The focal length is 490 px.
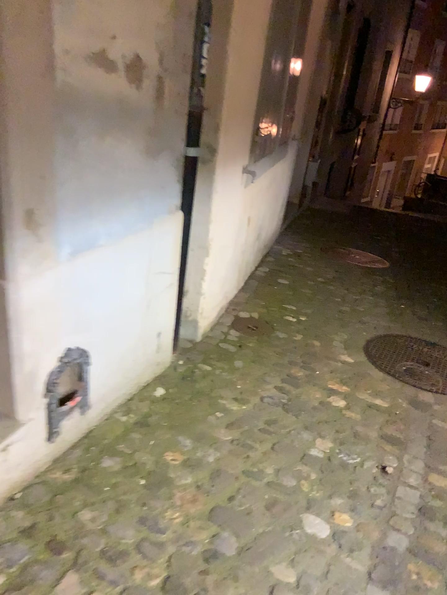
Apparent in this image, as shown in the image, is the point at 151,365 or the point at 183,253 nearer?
the point at 151,365

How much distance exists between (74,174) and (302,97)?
3.83 metres

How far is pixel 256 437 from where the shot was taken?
6.72 feet

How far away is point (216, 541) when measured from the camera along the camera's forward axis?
1525 mm

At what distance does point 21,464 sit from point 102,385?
444mm

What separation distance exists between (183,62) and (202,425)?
144 cm

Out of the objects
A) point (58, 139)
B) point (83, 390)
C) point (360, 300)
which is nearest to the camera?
point (58, 139)

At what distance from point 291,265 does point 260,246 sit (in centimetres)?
36

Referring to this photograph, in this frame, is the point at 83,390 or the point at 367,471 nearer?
the point at 83,390

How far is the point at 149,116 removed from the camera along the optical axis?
5.73 ft

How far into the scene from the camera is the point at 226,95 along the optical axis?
2.27m

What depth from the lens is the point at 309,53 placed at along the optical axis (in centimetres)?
438

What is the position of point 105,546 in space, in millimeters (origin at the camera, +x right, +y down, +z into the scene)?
(-345, 748, 1444)

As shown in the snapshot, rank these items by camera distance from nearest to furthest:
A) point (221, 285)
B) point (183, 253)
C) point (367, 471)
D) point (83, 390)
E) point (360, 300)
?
point (83, 390)
point (367, 471)
point (183, 253)
point (221, 285)
point (360, 300)

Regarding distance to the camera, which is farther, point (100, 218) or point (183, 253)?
point (183, 253)

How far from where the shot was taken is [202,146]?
225 cm

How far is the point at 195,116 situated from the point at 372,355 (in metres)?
1.78

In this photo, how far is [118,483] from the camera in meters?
1.68

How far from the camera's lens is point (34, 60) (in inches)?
48.1

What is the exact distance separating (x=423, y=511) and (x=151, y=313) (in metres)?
1.34

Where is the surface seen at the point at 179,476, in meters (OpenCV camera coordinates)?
(-0.15, 0.66, 1.76)

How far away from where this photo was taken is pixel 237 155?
9.06ft

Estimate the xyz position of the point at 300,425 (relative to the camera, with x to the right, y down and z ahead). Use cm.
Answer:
(34, 60, 219)
